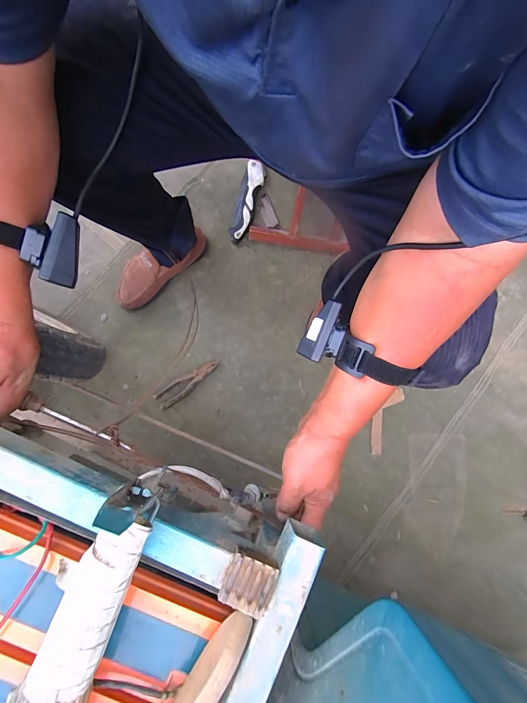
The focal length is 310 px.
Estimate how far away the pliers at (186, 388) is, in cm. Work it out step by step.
Edge pixels: (160, 404), (219, 362)
Physical size across the line of sight: about 16.8 cm
Size in pixels = sqrt((219 - 160)^2 + (404 - 362)^2) = 72 px
Distance from the camera = focal length * physical size / size in pixels = 310 * 16.8 / 72 = 72.3 cm
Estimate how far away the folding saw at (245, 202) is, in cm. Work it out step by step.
Edge pixels: (259, 162), (234, 244)
Physical size across the line of sight: about 21.7 cm
Size in pixels = sqrt((259 - 234)^2 + (244 - 162)^2) = 86 px
Distance from the camera = focal length * physical size / size in pixels = 310 * 21.7 / 86 = 78.2 cm
